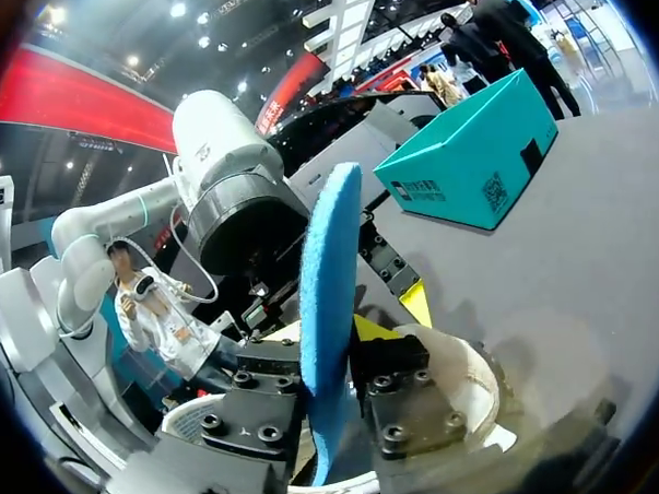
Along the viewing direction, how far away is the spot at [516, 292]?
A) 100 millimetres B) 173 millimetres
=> B
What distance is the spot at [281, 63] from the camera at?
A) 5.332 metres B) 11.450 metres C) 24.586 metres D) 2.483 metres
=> A
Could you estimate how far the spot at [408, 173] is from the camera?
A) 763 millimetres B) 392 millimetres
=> B
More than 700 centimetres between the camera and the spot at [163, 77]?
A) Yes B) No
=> B
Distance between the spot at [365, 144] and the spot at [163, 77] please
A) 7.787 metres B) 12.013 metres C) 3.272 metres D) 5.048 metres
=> D
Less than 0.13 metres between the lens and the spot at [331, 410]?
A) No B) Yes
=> B
